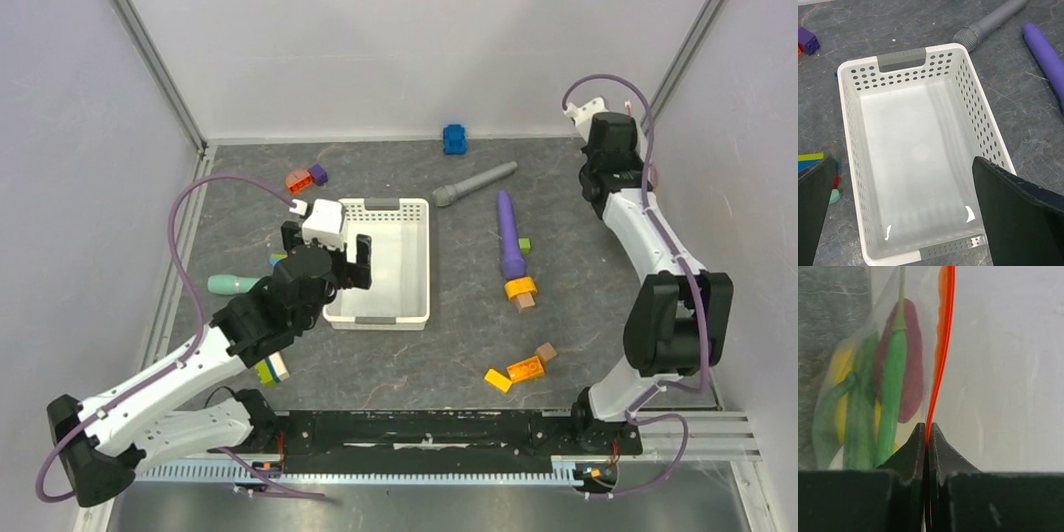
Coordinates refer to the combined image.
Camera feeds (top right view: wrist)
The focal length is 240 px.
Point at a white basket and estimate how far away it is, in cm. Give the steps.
Location: (845, 111)
Edges: (849, 166), (1003, 141)
Apparent size = √((1003 − 849)² + (166 − 141)²) = 156 px
Physical size ≈ 20.9 cm
Depth = focal length × physical size ÷ apparent size = 240 × 20.9 ÷ 156 = 32.2 cm
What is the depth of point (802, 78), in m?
0.462
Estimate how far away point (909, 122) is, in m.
0.424
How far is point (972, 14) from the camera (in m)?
0.530
